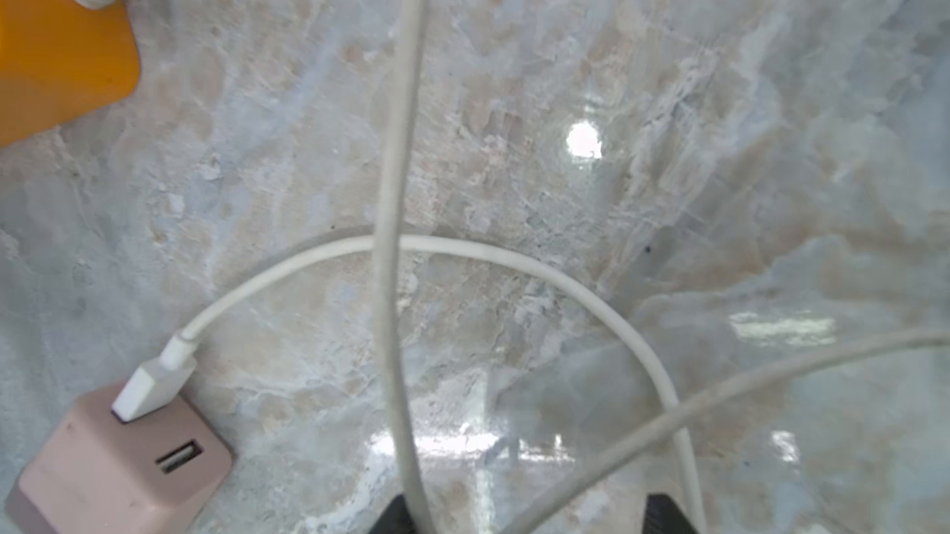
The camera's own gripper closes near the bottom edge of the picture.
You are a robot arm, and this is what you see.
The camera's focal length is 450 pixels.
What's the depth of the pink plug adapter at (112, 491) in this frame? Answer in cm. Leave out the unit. 12.1
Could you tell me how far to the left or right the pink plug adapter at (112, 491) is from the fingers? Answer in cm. left by 11.5
